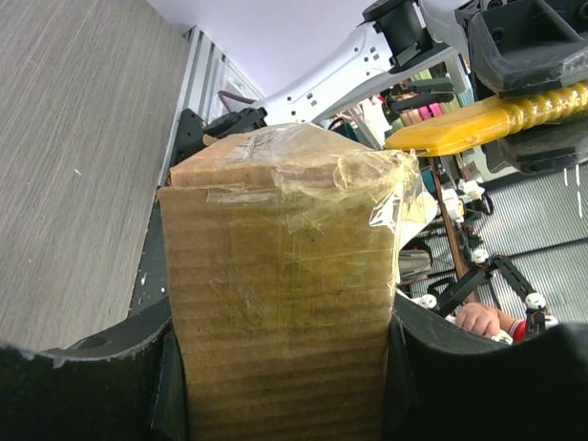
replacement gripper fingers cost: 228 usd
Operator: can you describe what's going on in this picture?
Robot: a black gripper is holding a taped-up cardboard box close to the camera, next to a grey wood-grain surface. white and black robot arm parts and a yellow ridged object show at the top right, with a cluttered workspace behind. someone's hand is visible near the lower right.
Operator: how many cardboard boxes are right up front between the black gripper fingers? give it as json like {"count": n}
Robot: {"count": 1}
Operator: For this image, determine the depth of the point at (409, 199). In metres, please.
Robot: ~0.080m.
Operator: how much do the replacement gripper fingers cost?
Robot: 228 usd
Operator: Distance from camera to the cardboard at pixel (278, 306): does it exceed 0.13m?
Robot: No.
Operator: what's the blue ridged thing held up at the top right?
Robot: the ridged thing at the top right is actually yellow, not blue.
